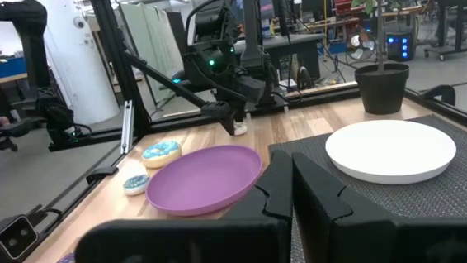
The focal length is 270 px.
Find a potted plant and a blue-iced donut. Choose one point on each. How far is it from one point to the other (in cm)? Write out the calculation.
Potted plant: pixel (382, 77), depth ≈ 57.4 cm
Blue-iced donut: pixel (163, 151), depth ≈ 55.5 cm
Gap across the image ≈ 48.8 cm
Depth gap = 57.4 − 55.5 = 1.9 cm
Straight-line distance = √(gap across the image² + depth gap²) = √(48.8² + 1.9²) = 48.8 cm
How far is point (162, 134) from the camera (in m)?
0.758
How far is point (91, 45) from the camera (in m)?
2.966
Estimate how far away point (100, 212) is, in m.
0.438
